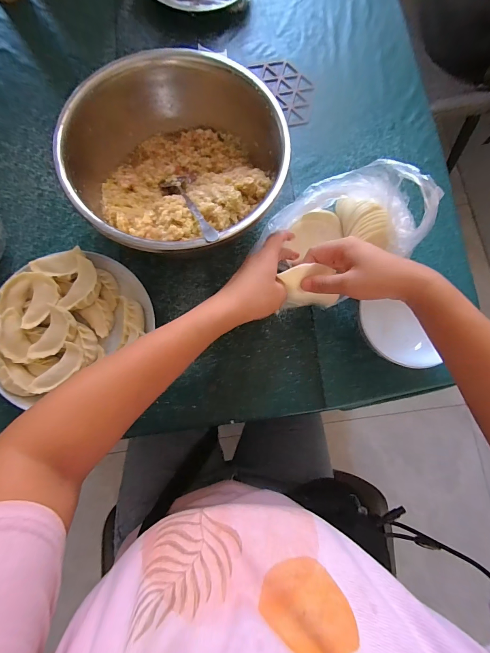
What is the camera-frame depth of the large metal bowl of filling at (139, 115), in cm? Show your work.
Edge pixels: (52, 149), (290, 149)
True size parallel to the image plane ≈ 30.2 cm
Size in the image = 290 - 52 = 238 px
Focal length ≈ 310 px
Distance = focal length · true size / size in the image = 310 · 30.2 / 238 = 39.3 cm
